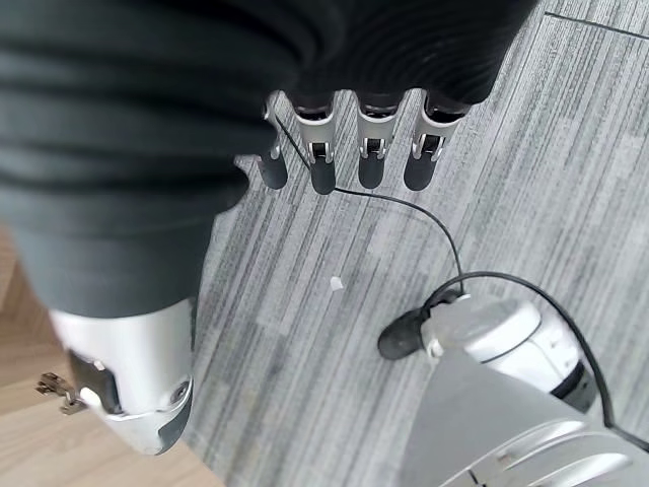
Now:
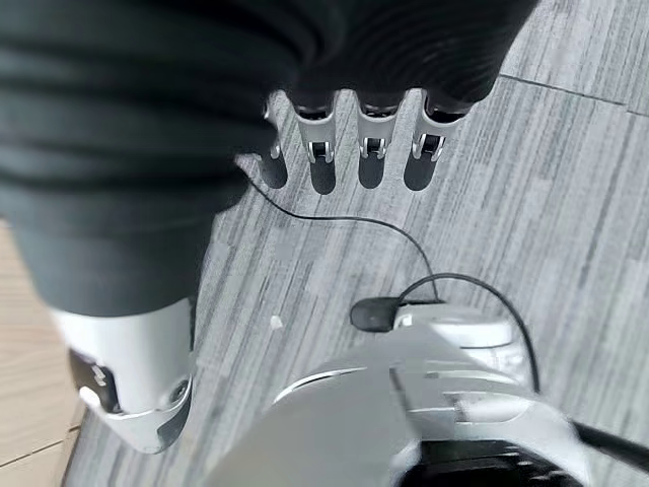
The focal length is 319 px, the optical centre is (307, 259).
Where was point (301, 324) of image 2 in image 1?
[363, 285]
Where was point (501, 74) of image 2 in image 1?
[589, 23]
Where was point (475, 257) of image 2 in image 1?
[556, 218]
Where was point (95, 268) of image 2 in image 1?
on the gripper
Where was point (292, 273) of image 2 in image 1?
[355, 234]
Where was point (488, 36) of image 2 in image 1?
on the gripper
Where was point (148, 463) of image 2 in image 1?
[207, 416]
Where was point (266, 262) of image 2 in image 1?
[327, 222]
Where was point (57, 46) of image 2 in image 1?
on the gripper
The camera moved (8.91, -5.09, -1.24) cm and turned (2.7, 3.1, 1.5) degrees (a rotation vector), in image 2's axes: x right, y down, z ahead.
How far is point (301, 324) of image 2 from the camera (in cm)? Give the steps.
Same point in image 1: (363, 285)
Lens distortion: small
Corrected for the turn = (363, 285) rotated by (-2.7, -3.1, -1.5) degrees = (346, 299)
Shift in x = 346 - 301 = 45 px
Pixels from centre = 346 - 307 = 39 px
Depth = (focal length * move right - pixels from centre * move ahead) / shift = (319 * 8.91 - 39 * (-1.24)) / 45 = (2842.29 - (-48.36)) / 45 = 2890.65 / 45 = 64.2 cm
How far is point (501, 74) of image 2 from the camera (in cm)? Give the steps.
Same point in image 1: (589, 23)
Lens distortion: too large to triangulate
Depth by eye ≈ 60.8 cm
